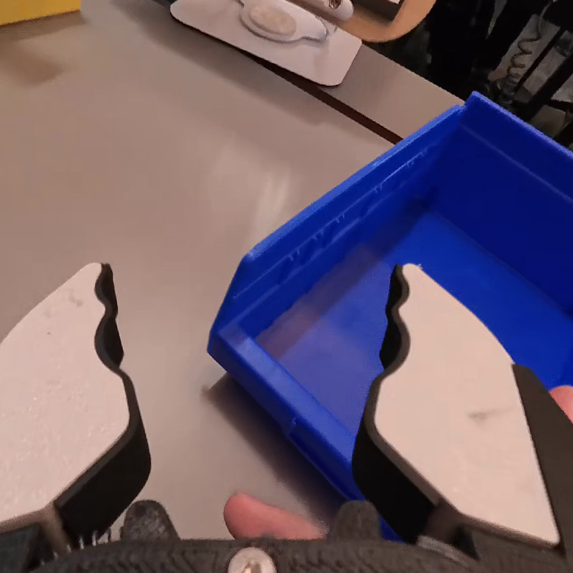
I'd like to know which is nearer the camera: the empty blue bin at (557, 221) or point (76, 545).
Point (76, 545)
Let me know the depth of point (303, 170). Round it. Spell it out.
Sixteen inches
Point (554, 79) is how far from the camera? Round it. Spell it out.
Sixty-six inches
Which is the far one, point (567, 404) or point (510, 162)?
Point (510, 162)
